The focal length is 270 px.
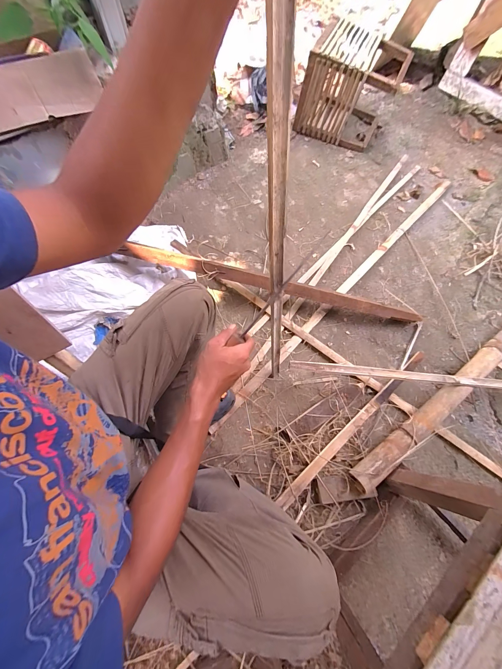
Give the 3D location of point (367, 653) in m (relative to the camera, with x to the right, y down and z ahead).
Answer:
(0.170, 0.465, 0.392)

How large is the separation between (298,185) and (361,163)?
13.53 inches

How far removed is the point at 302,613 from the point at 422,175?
62.89 inches

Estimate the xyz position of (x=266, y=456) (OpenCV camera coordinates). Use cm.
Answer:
(4.6, 35.5, 78.3)

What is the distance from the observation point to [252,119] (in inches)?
52.14

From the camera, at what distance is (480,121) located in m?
1.386

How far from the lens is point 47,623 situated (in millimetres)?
182

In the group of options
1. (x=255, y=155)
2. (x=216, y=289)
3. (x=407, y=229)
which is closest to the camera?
(x=216, y=289)

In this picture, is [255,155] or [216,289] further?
[255,155]

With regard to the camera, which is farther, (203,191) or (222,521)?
(203,191)

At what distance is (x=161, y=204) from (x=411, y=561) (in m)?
1.438

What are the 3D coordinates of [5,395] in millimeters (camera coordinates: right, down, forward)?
(-202, 50, 221)

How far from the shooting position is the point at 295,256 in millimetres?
1060

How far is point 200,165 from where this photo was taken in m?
1.177

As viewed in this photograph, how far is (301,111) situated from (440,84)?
2.773ft

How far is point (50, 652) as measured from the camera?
17.5cm

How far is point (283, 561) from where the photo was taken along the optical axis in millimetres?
364

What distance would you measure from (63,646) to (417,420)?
82.2cm

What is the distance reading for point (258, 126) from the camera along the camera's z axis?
1.308m

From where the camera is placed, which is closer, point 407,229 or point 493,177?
point 407,229

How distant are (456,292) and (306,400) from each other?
2.390ft

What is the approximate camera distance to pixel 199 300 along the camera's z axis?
507 mm

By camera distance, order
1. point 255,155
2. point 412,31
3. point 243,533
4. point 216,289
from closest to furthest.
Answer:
1. point 243,533
2. point 216,289
3. point 255,155
4. point 412,31
